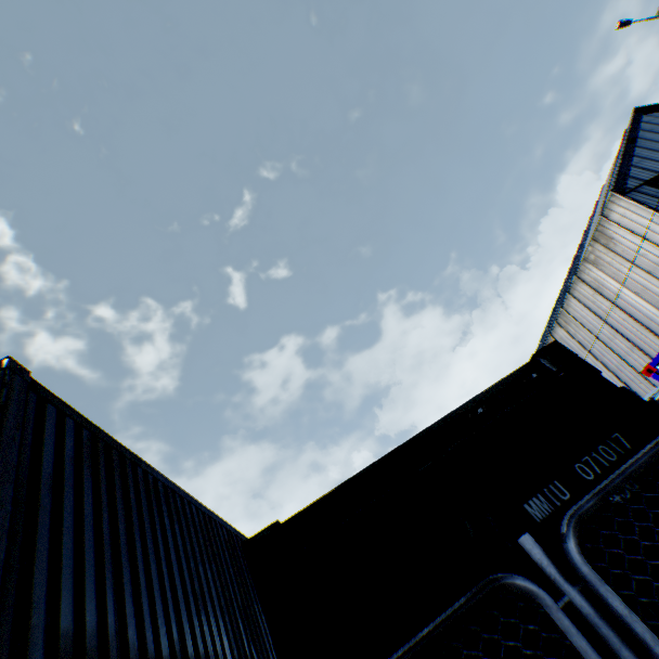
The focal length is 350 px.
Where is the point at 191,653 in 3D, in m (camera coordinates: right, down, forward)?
(-1.64, 3.86, 4.18)

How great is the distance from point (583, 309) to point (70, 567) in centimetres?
2759

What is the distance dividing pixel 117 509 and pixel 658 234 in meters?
23.6

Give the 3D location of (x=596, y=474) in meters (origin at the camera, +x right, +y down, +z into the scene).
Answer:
(1.58, 0.85, 2.03)

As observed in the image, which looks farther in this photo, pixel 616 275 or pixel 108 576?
pixel 616 275

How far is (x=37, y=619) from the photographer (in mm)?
2579

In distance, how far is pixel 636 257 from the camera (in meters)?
18.2

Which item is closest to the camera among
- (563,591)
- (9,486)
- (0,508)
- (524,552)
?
(563,591)

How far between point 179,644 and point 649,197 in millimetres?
25543

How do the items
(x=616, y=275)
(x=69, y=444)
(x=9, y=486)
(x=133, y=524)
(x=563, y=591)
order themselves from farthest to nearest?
(x=616, y=275), (x=133, y=524), (x=69, y=444), (x=9, y=486), (x=563, y=591)

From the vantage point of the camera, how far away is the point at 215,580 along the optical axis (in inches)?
231

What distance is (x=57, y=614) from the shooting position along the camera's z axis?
9.11ft

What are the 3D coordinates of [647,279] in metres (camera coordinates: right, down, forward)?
(16.75, -2.65, 17.99)

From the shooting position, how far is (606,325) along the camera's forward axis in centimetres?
2123

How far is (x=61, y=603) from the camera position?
2838mm

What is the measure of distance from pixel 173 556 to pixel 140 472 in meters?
1.28

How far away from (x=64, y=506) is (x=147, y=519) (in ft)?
5.28

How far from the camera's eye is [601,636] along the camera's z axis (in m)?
1.45

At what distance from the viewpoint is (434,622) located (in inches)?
61.6

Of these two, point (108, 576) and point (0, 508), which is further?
point (108, 576)

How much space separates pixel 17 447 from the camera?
10.3 feet

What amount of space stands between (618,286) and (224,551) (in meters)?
23.7
